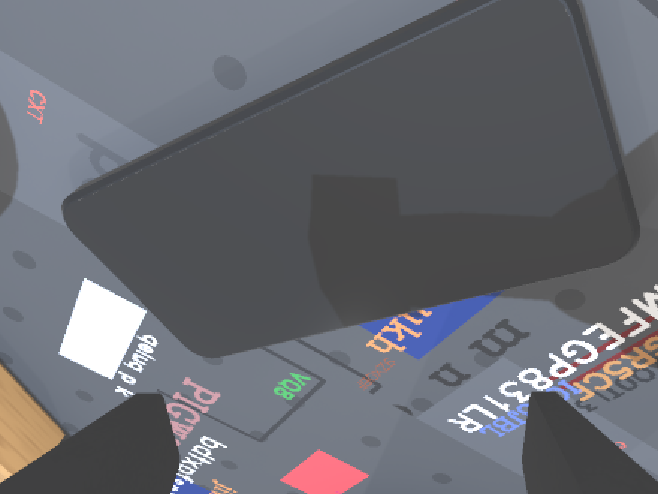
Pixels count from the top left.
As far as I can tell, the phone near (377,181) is 12 cm from the camera.
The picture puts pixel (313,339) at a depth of 18 cm.
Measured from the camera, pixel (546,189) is 11 cm away.
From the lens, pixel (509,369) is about 16 cm away.
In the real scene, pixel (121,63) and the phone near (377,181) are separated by 7 cm, point to point.
